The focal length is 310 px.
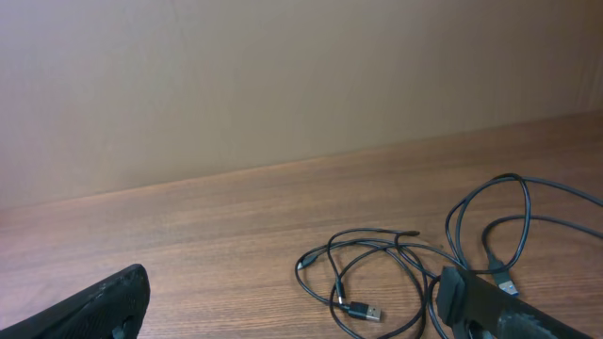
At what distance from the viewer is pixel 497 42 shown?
0.524m

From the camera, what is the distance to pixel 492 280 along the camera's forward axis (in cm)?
28.9

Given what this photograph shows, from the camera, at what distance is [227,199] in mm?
545

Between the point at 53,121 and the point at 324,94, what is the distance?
55.8 centimetres

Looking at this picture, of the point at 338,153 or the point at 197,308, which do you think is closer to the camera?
the point at 197,308

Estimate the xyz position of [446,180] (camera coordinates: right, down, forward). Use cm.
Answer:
(22.3, 1.8, 46.1)

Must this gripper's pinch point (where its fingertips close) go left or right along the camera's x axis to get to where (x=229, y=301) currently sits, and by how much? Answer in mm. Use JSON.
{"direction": "left", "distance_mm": 75}

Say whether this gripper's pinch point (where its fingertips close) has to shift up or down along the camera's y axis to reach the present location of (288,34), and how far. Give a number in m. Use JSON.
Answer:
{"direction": "up", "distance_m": 0.268}

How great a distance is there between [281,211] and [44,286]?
34.7 cm

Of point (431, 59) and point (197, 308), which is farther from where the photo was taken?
point (431, 59)

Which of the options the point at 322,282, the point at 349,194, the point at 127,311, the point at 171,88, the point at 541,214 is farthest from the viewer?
the point at 171,88

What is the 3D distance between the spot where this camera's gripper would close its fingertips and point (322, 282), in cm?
25.4

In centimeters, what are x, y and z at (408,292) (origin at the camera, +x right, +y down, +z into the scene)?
(10.8, 12.1, 29.8)

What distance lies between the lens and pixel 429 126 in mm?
599

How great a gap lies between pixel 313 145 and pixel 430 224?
30.4cm

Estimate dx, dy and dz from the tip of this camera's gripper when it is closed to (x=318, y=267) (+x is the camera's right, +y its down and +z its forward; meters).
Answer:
(0.024, 0.079, 0.256)

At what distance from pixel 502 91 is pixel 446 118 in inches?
4.22

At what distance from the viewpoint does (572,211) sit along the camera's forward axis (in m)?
0.349

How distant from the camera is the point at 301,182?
0.548 meters

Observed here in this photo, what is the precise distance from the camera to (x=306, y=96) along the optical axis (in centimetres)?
58.0

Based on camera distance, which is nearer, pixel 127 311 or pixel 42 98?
pixel 127 311

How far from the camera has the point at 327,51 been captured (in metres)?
0.540

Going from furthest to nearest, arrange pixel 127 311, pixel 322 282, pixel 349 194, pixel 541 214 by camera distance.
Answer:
pixel 349 194 → pixel 541 214 → pixel 322 282 → pixel 127 311

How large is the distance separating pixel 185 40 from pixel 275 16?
167mm

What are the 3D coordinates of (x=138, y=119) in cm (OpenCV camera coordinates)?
(-32.2, -10.0, 61.4)

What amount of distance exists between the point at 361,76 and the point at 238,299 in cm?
42.5

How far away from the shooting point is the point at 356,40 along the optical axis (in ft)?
1.737
